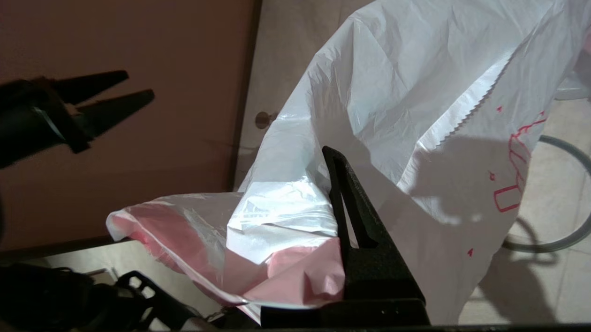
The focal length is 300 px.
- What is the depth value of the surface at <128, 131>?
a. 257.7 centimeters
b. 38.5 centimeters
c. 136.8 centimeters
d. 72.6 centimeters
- d.
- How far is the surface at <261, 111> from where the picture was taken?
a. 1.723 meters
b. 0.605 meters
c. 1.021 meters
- c.
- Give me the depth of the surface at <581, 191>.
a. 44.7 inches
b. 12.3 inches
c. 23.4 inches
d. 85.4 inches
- c.
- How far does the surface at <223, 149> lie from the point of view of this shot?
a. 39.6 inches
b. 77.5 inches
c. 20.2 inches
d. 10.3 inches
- a.
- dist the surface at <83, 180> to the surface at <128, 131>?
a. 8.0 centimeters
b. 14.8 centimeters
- b.
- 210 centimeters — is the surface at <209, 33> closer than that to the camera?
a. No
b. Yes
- b.
